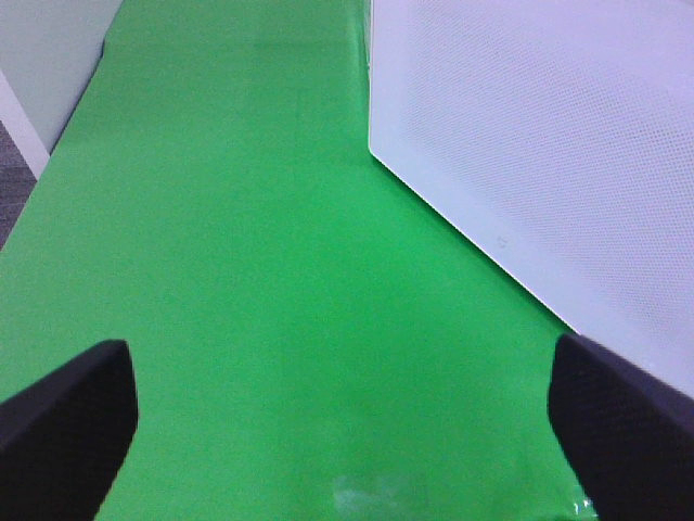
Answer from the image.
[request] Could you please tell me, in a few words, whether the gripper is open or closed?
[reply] It is open.
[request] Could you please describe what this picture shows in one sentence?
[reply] A bright green surface fills most of the view, with a large white, finely dotted panel at the upper right and two dark gripper fingertips at the lower left and right edges.
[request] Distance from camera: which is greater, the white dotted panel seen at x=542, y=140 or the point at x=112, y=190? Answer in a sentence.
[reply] The point at x=112, y=190 is further.
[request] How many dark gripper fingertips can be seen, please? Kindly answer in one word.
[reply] Two
